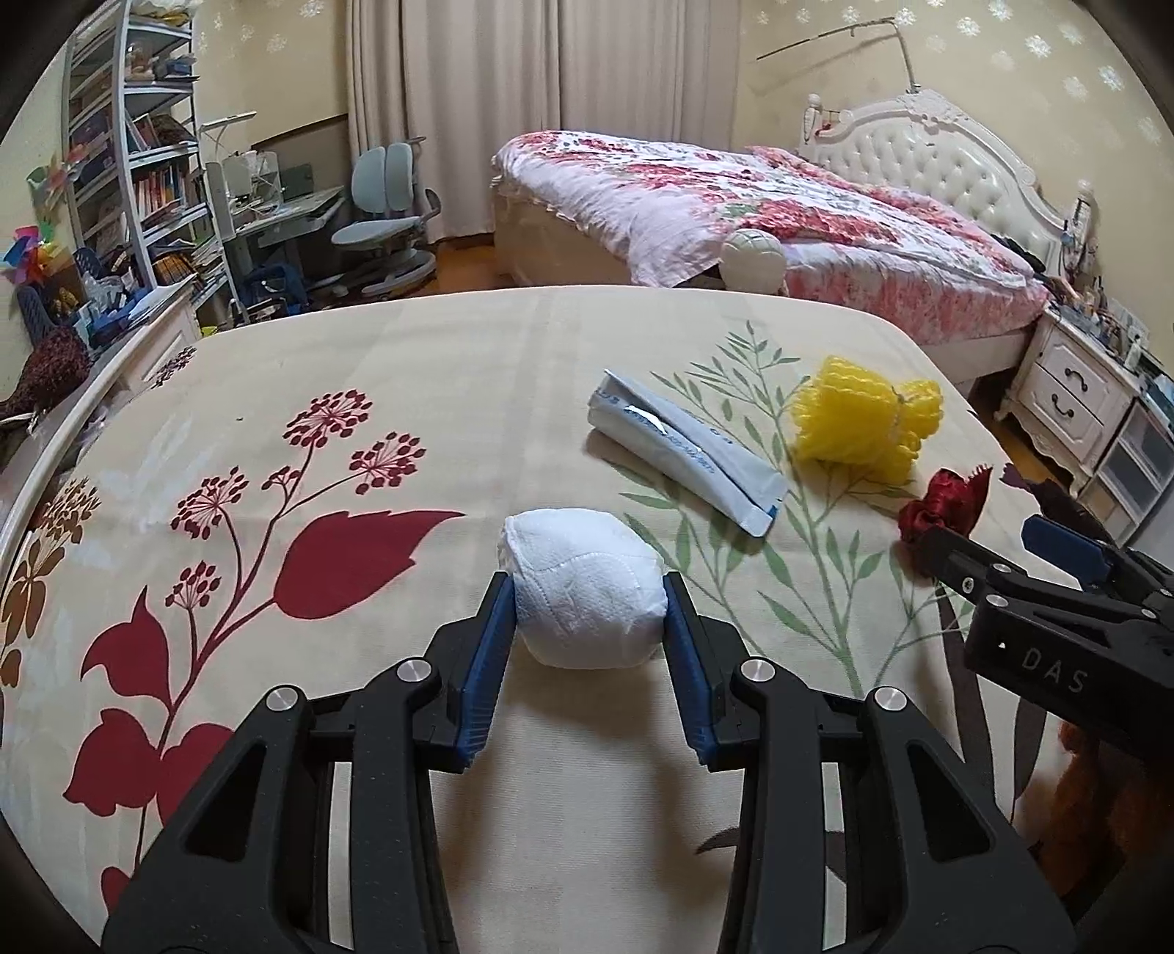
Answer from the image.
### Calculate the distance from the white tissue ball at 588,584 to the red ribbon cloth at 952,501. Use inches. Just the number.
6.5

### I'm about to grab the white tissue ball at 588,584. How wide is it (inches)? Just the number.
1.5

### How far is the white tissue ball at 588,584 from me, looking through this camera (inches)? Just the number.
4.2

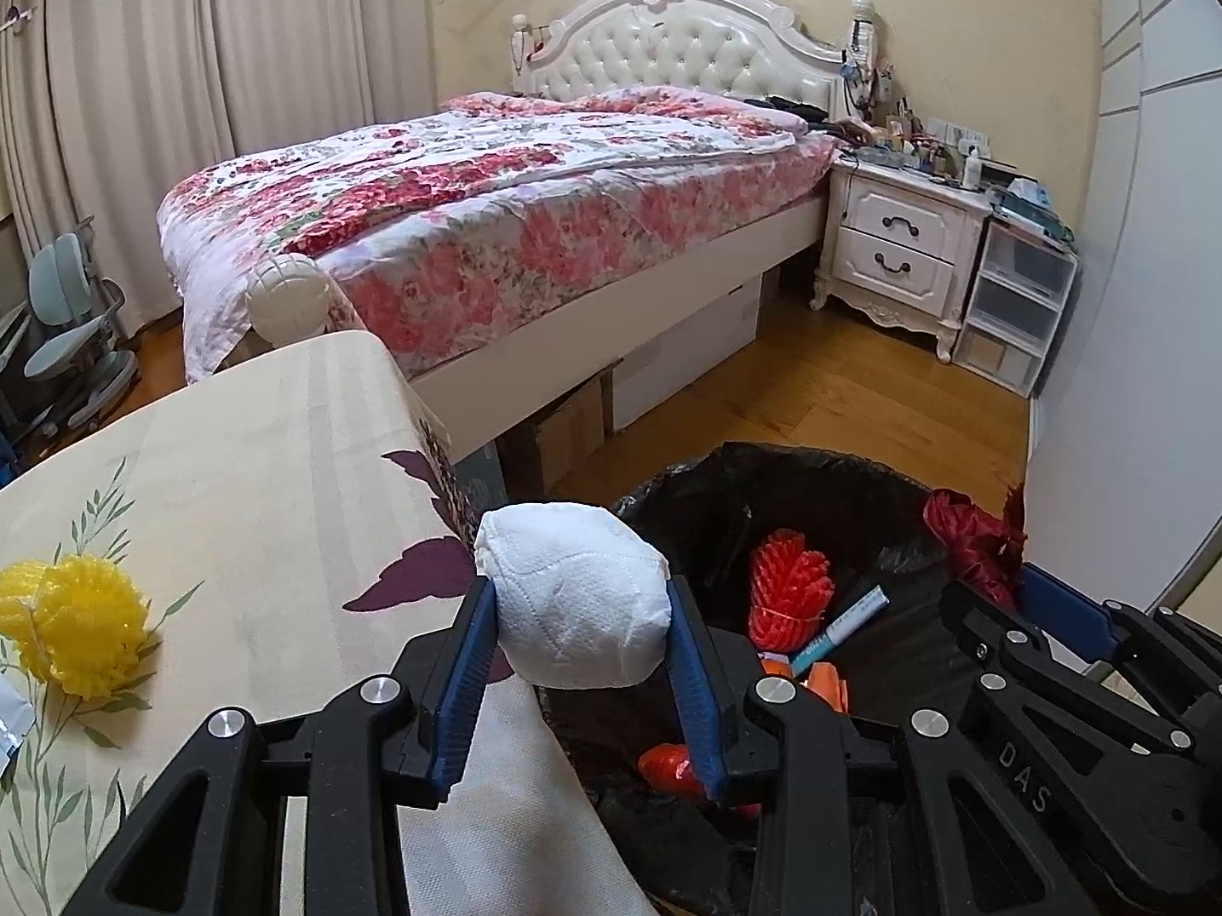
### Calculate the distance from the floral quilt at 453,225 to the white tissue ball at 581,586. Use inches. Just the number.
24.0

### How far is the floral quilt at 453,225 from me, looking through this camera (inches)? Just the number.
23.6

